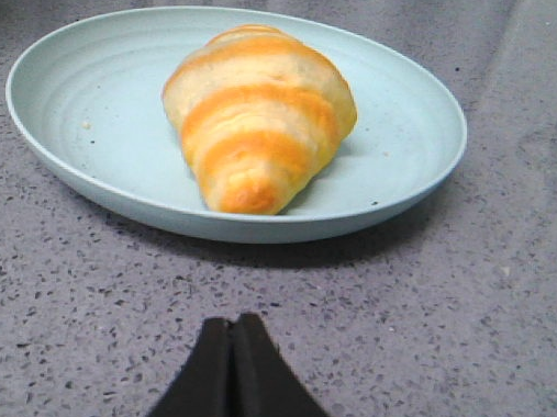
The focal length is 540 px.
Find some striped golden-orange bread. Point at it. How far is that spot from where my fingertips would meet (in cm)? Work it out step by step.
Where the fingertips would meet: at (242, 356), depth ≈ 11.7 cm
Striped golden-orange bread: at (260, 109), depth ≈ 20.6 cm
Ahead = object depth - fingertip depth = 20.6 - 11.7 = 8.9 cm
Right of the fingertips ≈ 0.8 cm
Down from the fingertips ≈ -7.1 cm
Straight-line distance = √(ahead² + right² + down²) = √(8.9² + 0.8² + (-7.1)²) = 11.4 cm
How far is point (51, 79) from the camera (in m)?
0.261
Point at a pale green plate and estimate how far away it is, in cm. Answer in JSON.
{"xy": [85, 87], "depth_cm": 27.6}
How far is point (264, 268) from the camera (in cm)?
19.5
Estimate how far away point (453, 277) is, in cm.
20.1
